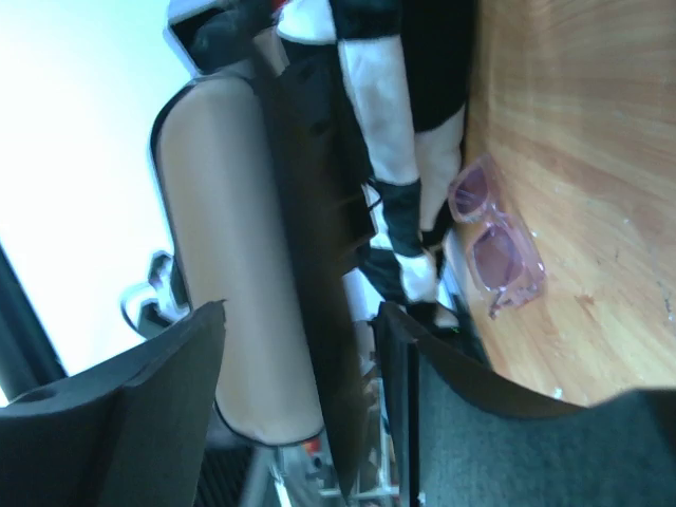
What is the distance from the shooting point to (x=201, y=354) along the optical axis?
0.378ft

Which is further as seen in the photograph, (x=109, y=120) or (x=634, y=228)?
(x=109, y=120)

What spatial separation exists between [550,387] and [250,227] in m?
0.23

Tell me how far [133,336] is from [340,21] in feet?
3.12

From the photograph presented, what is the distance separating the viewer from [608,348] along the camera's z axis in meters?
0.21

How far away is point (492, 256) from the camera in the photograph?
0.32 meters

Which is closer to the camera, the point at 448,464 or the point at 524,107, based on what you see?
the point at 448,464

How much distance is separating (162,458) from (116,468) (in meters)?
0.02

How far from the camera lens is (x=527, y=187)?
29.3 cm

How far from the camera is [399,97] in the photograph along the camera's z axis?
349 mm

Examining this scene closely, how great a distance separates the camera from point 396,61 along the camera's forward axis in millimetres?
326

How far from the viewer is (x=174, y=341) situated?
0.10 m

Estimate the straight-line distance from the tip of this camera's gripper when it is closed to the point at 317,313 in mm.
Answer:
29

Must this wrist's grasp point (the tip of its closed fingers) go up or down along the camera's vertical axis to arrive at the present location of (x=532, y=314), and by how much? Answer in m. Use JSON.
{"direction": "down", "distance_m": 0.024}

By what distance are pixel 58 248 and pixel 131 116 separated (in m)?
0.35

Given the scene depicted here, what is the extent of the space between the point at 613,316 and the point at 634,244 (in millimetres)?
40

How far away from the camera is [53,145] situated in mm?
860

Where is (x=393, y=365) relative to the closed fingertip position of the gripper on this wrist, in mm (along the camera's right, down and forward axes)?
(26, 10, -33)

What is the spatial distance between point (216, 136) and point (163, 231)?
81.3 centimetres

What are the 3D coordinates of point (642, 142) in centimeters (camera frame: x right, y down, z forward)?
(10.5, -3.9, 16.0)

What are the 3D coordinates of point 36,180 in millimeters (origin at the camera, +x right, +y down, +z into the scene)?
(-615, -150, 892)

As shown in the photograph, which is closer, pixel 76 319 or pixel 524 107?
pixel 524 107

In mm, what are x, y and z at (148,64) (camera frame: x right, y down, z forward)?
(-344, -341, 801)

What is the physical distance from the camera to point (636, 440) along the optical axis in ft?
0.11

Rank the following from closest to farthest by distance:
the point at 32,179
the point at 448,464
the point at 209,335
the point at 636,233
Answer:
the point at 448,464
the point at 209,335
the point at 636,233
the point at 32,179

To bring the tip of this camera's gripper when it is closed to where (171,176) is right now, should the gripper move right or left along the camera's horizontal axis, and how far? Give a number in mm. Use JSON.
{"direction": "left", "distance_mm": 57}

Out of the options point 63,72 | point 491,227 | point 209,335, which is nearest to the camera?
point 209,335
